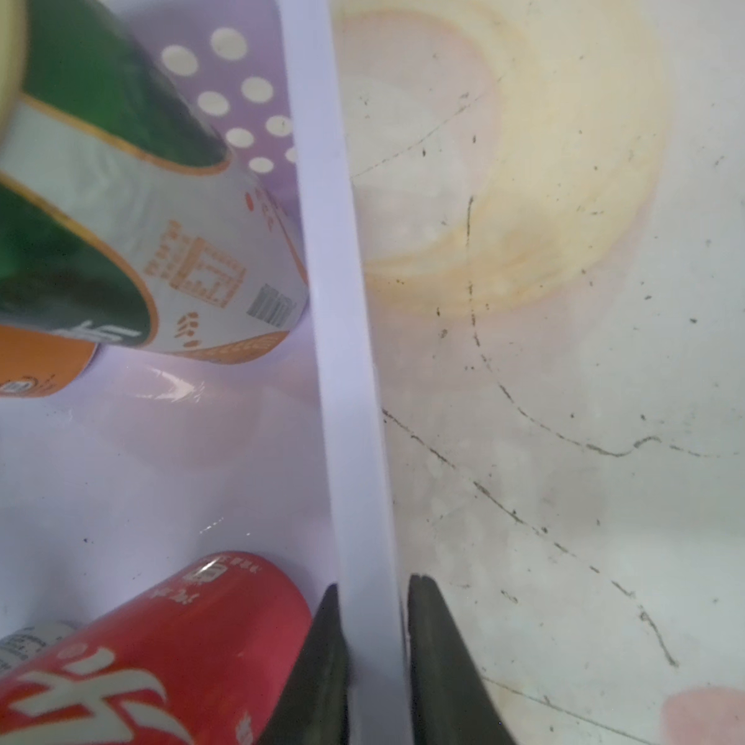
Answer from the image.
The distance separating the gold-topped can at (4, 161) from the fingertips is 102 mm.
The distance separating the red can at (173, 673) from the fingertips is 55 mm.
